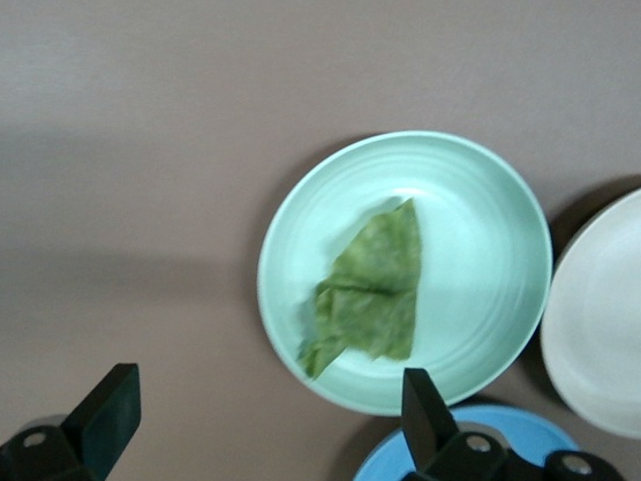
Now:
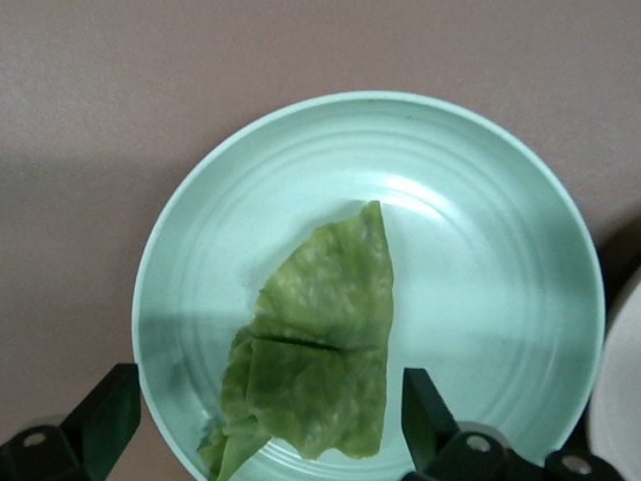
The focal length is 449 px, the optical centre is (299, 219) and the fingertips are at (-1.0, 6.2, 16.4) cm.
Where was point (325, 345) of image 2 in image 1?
[379, 290]
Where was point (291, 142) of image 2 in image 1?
[356, 161]
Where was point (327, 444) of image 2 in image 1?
[381, 352]
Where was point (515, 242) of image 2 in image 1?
[497, 221]
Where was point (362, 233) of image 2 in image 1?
[403, 219]
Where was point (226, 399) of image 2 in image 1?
[316, 326]
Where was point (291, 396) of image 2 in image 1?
[358, 322]
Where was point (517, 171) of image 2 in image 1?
[499, 177]
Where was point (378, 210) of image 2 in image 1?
[412, 204]
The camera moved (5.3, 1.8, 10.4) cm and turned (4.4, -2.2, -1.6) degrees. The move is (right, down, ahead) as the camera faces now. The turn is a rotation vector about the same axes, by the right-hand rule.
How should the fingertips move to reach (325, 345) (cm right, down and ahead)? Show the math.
Match in image 1: (379, 290)
Lens distortion: small
Corrected for the turn = (379, 290) rotated by (-4.4, 2.2, 1.6) degrees = (396, 329)
Disparity in x = 396 − 325 = 71 px
Pixels from centre = 396 − 299 = 97 px
Depth = (focal length × move right − pixels from centre × move ahead) ÷ disparity = (449 × 5.3 − 97 × 10.4) ÷ 71 = (2379.7 − 1008.8) ÷ 71 = 1370.9 ÷ 71 = 19.3 cm
Right of the camera = (x − centre x) × depth ÷ focal length = (325 − 299) × 19.3 ÷ 449 = 1.1 cm
Down from the camera = (y − centre y) × depth ÷ focal length = (345 − 219) × 19.3 ÷ 449 = 5.4 cm
From the fingertips = (right, down, depth) − fingertips = (1.1, 5.4, 19.3) − (-1.0, 6.2, 16.4) = (2.1, -0.8, 2.9) cm
Would the fingertips close on that exact spot? no
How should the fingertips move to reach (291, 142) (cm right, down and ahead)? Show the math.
Match in image 1: (356, 161)
Lens distortion: small
Corrected for the turn = (356, 161) rotated by (-4.4, 2.2, 1.6) degrees = (374, 197)
Disparity in x = 374 − 291 = 83 px
Pixels from centre = 374 − 299 = 75 px
Depth = (focal length × move right − pixels from centre × move ahead) ÷ disparity = (449 × 5.3 − 75 × 10.4) ÷ 83 = (2379.7 − 780) ÷ 83 = 1599.7 ÷ 83 = 19.3 cm
Right of the camera = (x − centre x) × depth ÷ focal length = (291 − 299) × 19.3 ÷ 449 = -0.3 cm
Down from the camera = (y − centre y) × depth ÷ focal length = (142 − 219) × 19.3 ÷ 449 = -3.3 cm
From the fingertips = (right, down, depth) − fingertips = (-0.3, -3.3, 19.3) − (-1.0, 6.2, 16.4) = (0.7, -9.5, 2.9) cm
Would the fingertips close on that exact spot? no
